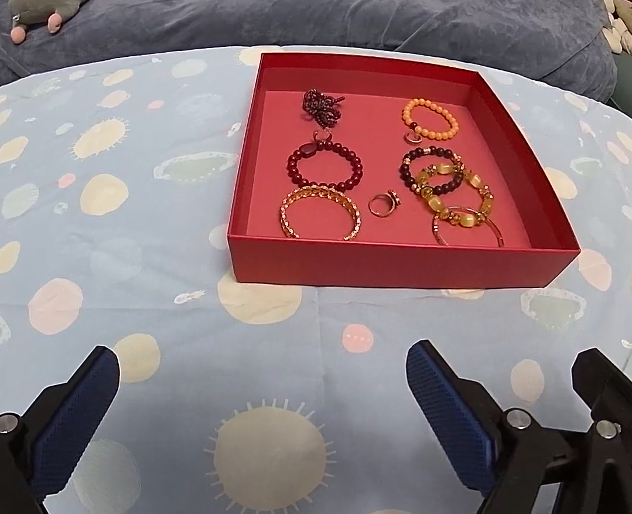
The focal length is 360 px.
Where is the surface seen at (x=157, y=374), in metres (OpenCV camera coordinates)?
(-0.093, 0.072, 0.195)

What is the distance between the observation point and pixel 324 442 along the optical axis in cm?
18.3

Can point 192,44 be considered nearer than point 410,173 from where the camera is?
No

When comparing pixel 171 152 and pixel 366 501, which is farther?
pixel 171 152

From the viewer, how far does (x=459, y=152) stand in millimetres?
326

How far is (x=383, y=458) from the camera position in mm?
180

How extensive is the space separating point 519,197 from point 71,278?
37.7 cm

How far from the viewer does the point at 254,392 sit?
0.196 m

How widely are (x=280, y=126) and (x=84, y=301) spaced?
234 mm

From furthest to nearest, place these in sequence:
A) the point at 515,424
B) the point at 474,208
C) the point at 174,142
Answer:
the point at 174,142 → the point at 474,208 → the point at 515,424

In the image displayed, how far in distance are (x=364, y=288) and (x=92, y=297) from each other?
18.8 centimetres

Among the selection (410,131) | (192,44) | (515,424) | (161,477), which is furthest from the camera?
(192,44)

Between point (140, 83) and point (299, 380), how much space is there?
1.294ft

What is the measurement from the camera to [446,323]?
8.99 inches

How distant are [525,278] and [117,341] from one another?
0.285 m

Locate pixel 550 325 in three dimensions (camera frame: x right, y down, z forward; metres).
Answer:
(0.182, 0.053, 0.231)

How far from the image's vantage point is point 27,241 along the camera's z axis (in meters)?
0.235

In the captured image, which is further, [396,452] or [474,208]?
[474,208]

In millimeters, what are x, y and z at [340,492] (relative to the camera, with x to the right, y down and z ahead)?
(18, 128, 168)

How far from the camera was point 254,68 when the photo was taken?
0.395 m

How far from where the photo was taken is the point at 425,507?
0.163m

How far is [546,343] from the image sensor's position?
0.223 meters

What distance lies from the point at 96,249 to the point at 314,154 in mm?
199
